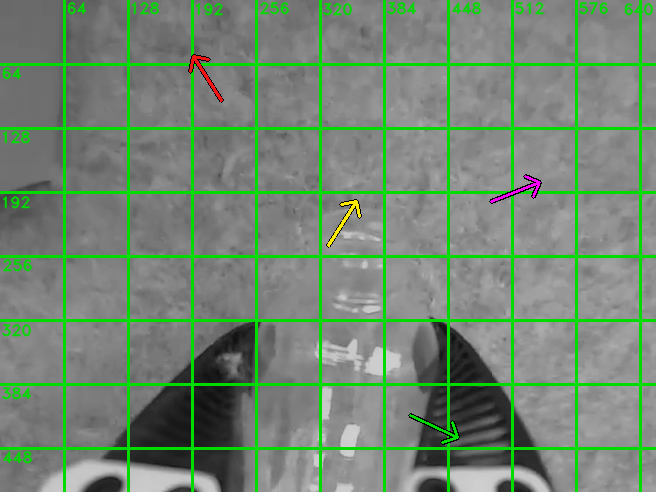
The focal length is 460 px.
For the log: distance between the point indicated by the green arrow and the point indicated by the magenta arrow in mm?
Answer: 87
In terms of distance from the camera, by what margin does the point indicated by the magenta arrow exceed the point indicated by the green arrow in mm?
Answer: 55
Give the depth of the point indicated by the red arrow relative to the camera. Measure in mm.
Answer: 123
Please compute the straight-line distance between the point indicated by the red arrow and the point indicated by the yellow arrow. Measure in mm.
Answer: 59
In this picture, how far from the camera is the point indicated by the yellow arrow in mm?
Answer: 137
